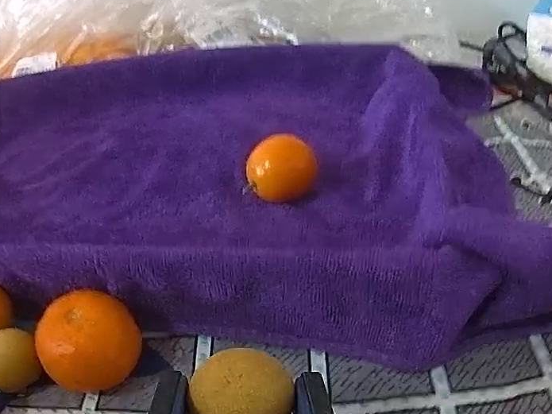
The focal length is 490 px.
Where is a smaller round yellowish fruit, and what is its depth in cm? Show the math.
Position in the image: (240, 403)
Edges: (188, 404), (293, 404)
Apparent size = 293 − 188 = 105 px
Real size ≈ 2.4 cm
Distance from the camera = focal length × real size / apparent size = 490 × 2.4 / 105 = 11.2 cm
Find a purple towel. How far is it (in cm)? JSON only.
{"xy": [199, 207], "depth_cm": 23.9}
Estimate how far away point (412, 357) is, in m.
0.161
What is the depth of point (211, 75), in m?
0.322
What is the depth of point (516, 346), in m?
0.161
